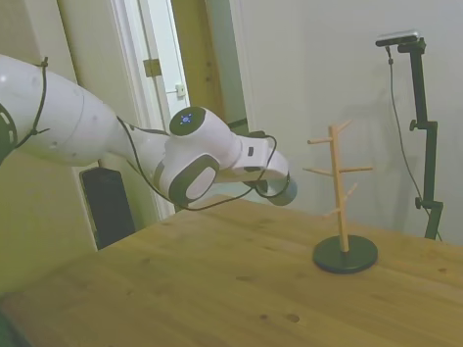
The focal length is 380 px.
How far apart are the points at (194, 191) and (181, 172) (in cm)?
5.1
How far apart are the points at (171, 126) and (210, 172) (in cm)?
10.9
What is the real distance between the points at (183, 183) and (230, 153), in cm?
11.3
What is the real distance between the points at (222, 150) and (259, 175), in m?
0.15
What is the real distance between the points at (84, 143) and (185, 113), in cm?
20.8
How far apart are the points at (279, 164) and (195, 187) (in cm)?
19.2
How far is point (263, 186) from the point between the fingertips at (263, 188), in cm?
3.3
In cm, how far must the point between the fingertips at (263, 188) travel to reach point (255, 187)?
4.0
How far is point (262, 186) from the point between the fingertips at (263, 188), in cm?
4.2
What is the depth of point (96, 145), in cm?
53.1
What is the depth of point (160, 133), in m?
0.75
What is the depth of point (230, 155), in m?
0.75
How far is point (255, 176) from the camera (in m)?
0.85
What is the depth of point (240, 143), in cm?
77.4
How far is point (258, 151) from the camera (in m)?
0.78
